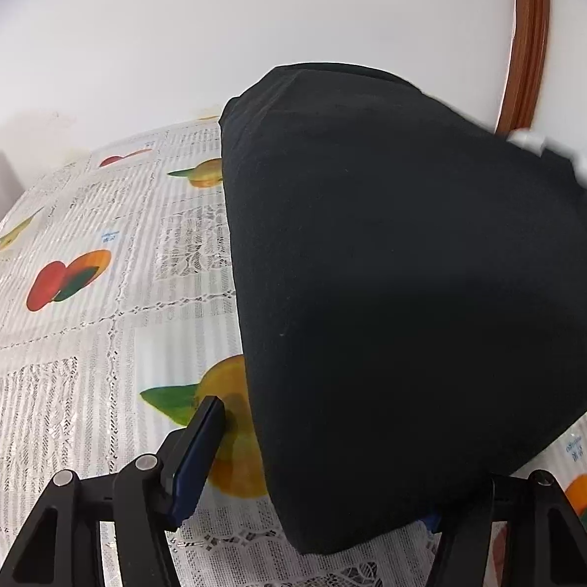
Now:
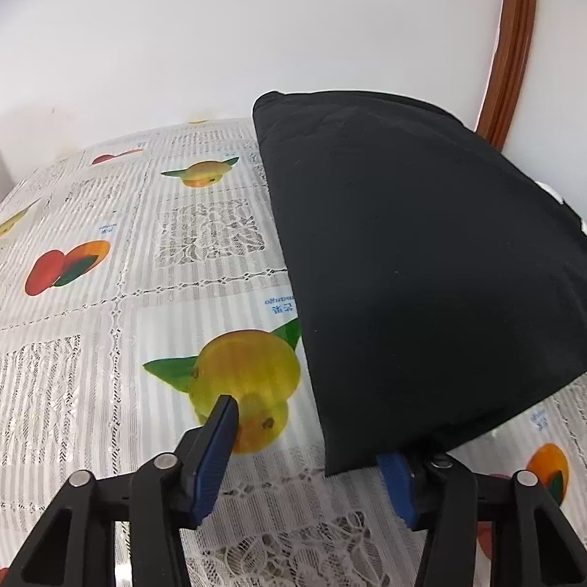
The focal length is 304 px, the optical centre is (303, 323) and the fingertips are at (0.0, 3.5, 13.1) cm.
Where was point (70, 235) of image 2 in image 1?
[72, 244]
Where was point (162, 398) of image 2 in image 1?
[159, 430]
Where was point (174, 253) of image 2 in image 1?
[177, 262]
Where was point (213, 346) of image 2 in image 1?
[215, 372]
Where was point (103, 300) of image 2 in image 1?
[101, 317]
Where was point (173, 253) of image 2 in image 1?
[175, 262]
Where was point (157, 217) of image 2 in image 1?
[160, 222]
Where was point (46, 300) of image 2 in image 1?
[46, 316]
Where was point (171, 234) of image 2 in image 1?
[174, 241]
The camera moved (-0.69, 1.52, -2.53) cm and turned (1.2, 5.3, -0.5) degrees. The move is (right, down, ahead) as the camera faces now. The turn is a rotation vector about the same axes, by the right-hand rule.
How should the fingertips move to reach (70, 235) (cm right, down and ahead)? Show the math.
Match in image 1: (72, 244)
Lens distortion: noticeable, but triangulation still works here
With the camera's turn undone = (72, 244) rotated by (-1.2, -5.3, 0.5) degrees = (26, 242)
Parallax in x = 26 - 70 = -44 px
Pixels from centre = 26 - 303 = -277 px
Depth = (focal length × move right - pixels from centre × move ahead) / parallax = (304 × (-0.69) - (-277) × (-2.53)) / (-44) = (-209.76 - 700.81) / (-44) = -910.57 / (-44) = 20.7 cm
Right of the camera ≈ -21.2 cm
Down from the camera ≈ -8.0 cm
Offset = (right, down, depth) - fingertips = (-21.2, -8.0, 20.7) - (0.0, 3.5, 13.1) = (-21.2, -11.5, 7.6) cm
Would closing now pinch that exact spot? no
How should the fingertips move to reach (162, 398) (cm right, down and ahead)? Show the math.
Match in image 1: (159, 430)
Lens distortion: too large to triangulate
Estimated depth ≈ 15.1 cm
Right of the camera ≈ -7.8 cm
Down from the camera ≈ 4.1 cm
Offset = (right, down, depth) - fingertips = (-7.8, 4.1, 15.1) - (0.0, 3.5, 13.1) = (-7.8, 0.6, 2.0) cm
Would closing now pinch that exact spot? no
